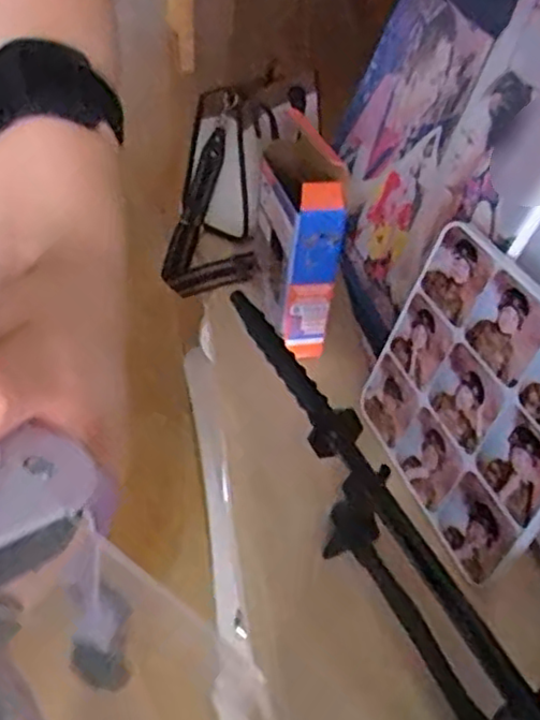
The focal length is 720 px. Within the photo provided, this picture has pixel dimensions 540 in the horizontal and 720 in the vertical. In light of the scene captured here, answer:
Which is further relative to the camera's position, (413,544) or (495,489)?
(495,489)

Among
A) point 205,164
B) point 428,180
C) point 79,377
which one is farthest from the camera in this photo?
point 205,164

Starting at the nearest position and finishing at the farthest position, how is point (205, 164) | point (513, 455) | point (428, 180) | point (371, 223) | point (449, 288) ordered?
point (513, 455) → point (449, 288) → point (428, 180) → point (371, 223) → point (205, 164)

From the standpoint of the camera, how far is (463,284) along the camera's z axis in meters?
0.67

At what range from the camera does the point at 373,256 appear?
949 mm

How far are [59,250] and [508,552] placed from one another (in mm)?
515

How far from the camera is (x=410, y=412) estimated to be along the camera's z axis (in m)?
0.74

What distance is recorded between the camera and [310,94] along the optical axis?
1088 millimetres

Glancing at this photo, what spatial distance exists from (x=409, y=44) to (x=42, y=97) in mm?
859

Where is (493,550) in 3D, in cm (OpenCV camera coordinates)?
(19.7, 16.7, 64.1)

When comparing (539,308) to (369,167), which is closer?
(539,308)

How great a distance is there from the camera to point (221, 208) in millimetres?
1072

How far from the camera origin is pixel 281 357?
69.5cm

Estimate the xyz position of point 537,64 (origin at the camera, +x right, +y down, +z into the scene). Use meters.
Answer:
(0.266, -0.293, 0.682)

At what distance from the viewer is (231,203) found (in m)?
1.06

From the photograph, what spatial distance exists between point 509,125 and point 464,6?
0.27m

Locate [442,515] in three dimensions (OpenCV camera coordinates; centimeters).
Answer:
(16.6, 14.8, 69.7)

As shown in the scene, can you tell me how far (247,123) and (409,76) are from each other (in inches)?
9.28

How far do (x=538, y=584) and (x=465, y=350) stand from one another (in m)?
0.22

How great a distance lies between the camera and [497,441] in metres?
0.64

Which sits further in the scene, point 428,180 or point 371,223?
point 371,223

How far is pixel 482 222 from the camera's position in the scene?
2.361 feet

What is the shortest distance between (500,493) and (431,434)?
10.1 cm
